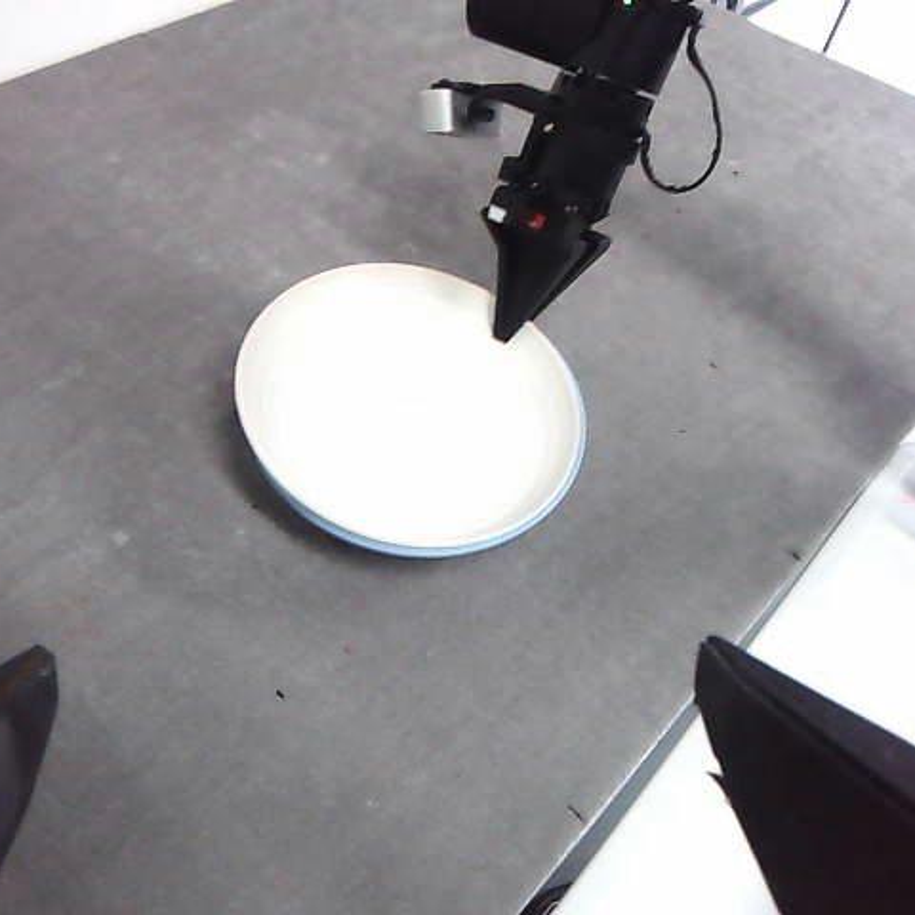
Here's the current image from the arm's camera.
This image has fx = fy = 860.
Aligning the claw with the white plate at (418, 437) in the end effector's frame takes 22 mm right and 104 mm down.
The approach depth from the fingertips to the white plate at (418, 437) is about 402 mm.
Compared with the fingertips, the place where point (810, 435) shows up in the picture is higher.
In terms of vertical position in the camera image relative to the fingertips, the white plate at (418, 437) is further up.
